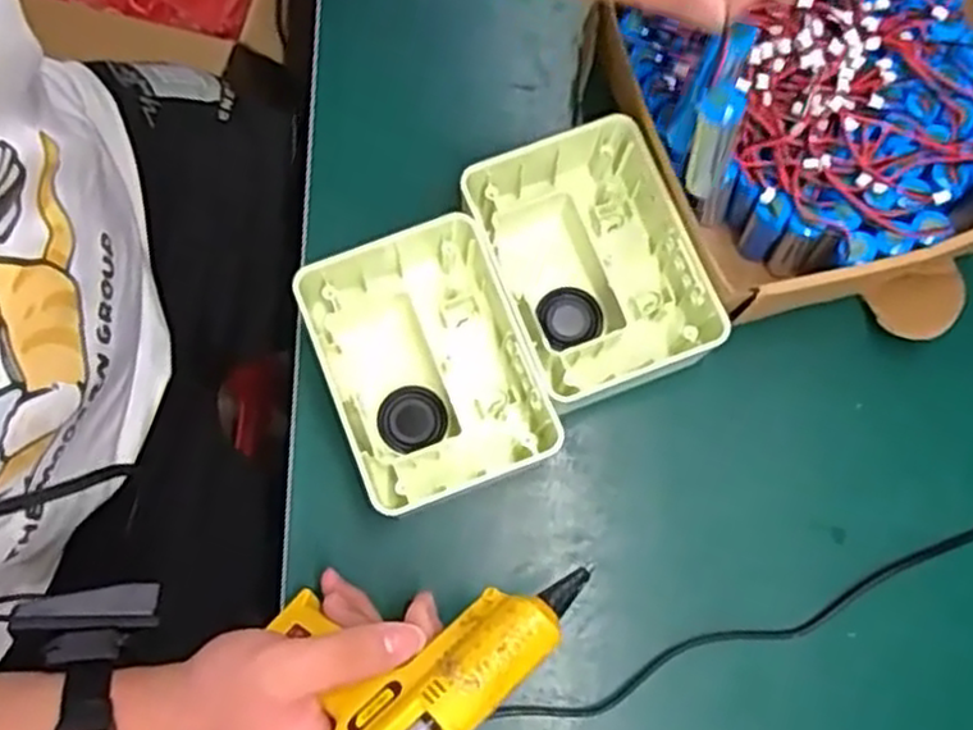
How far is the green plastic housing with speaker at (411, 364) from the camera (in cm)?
48.3
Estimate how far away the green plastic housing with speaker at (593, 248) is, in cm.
49.5
